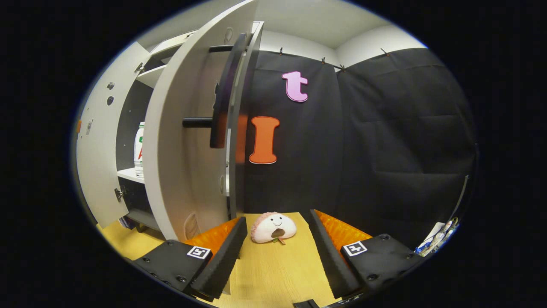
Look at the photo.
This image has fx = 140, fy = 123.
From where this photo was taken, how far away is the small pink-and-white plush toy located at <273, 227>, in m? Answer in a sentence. Relative to the camera, the small pink-and-white plush toy located at <273, 227> sits at a depth of 0.526 meters.
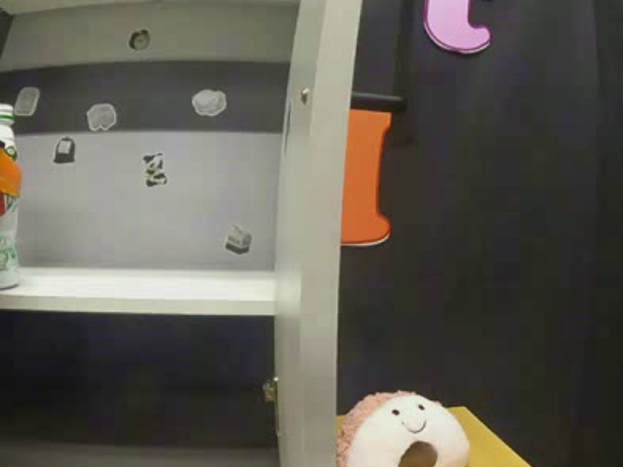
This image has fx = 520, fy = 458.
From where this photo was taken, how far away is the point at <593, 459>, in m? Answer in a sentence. Relative to the camera, the point at <593, 459> sits at a depth of 0.970 meters.
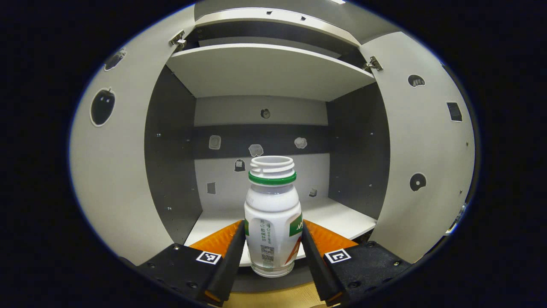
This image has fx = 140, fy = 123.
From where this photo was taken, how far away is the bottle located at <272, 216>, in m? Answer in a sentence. Relative to the camera, the bottle located at <272, 216> sits at a depth of 0.086 meters.
